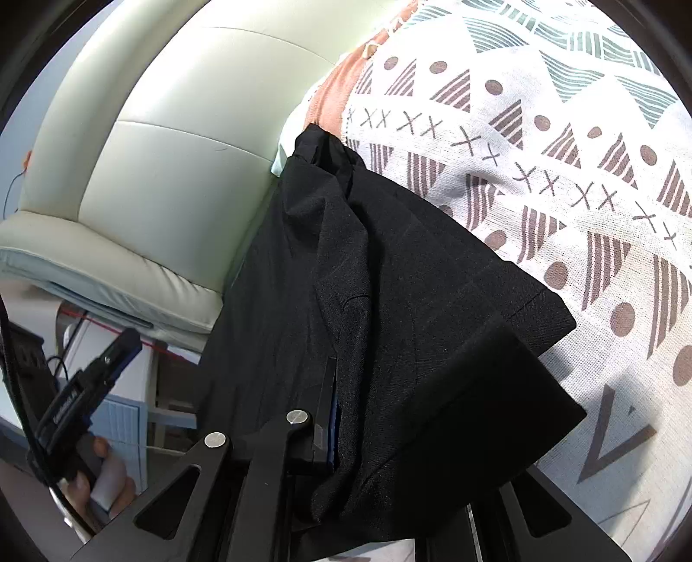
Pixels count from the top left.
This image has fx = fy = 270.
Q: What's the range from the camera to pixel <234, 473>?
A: About 6 centimetres.
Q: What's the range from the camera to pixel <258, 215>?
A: About 44 centimetres.
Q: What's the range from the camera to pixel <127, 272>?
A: About 35 centimetres.
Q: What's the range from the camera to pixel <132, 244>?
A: About 36 centimetres.
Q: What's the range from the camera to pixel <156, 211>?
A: About 35 centimetres.
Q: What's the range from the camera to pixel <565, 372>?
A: About 9 centimetres.
